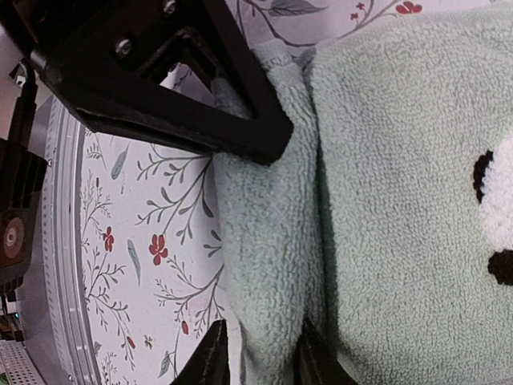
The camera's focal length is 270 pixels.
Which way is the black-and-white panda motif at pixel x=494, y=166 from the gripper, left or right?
Right.
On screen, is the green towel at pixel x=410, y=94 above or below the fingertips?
Above.
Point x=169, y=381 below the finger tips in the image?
Yes.
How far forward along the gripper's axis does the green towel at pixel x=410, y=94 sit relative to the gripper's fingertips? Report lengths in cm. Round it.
2 centimeters.
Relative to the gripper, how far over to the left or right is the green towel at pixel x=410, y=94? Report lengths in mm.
Right by 49 millimeters.
